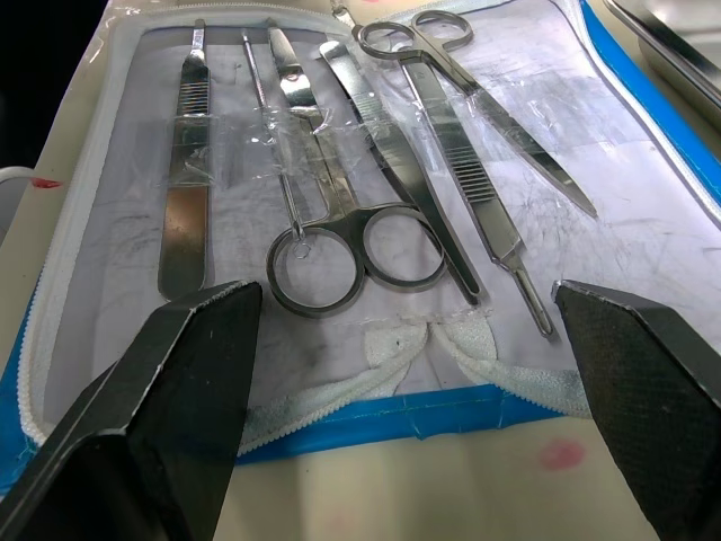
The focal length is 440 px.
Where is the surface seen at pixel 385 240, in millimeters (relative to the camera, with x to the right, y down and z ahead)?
(6, -7, 111)

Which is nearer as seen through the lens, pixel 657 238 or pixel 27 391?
pixel 27 391

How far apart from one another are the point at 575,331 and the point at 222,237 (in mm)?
84

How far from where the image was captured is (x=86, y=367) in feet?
0.285

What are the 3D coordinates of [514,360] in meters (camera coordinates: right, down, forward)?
(0.032, 0.019, 0.092)

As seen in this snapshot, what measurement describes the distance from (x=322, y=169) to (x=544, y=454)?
88 millimetres

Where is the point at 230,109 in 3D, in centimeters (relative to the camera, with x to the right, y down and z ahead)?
(-4.1, -5.0, 13.9)

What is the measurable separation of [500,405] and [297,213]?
6.7 cm

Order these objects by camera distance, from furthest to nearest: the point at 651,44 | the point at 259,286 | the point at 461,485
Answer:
1. the point at 651,44
2. the point at 259,286
3. the point at 461,485

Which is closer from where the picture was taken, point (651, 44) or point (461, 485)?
point (461, 485)

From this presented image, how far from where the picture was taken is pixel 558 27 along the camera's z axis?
16.8 centimetres

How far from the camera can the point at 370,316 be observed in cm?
10.0

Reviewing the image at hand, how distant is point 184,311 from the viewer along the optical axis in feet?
0.236

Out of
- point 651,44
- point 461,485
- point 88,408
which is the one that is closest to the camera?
point 88,408

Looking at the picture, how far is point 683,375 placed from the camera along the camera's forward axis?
0.061 meters

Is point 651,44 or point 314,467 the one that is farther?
point 651,44

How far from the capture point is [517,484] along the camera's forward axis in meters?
0.081

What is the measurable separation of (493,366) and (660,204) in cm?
6.8

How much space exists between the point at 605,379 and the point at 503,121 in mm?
87

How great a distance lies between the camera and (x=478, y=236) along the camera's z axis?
0.369 ft

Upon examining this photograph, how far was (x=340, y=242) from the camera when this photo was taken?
4.32 inches

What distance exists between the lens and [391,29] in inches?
6.84
